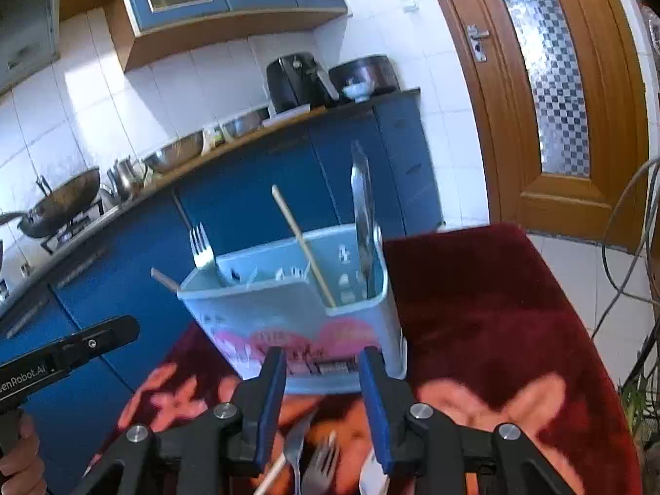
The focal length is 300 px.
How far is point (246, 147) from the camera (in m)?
0.754
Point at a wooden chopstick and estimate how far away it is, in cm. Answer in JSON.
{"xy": [304, 247], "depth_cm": 26.6}
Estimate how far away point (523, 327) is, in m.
0.261
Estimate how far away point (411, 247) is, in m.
0.465
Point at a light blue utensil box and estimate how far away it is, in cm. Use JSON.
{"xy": [269, 300], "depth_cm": 23.3}
